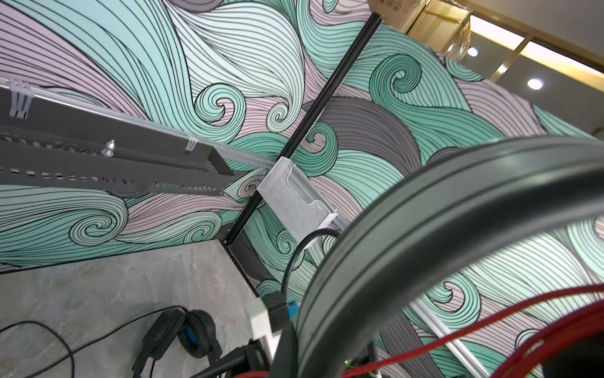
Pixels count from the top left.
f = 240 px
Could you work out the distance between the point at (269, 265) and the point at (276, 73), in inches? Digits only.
25.6

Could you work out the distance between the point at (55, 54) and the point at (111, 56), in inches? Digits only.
2.8

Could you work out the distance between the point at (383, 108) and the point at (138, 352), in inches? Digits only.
34.9

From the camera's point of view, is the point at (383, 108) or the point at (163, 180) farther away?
point at (383, 108)

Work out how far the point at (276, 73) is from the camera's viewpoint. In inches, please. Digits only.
26.4

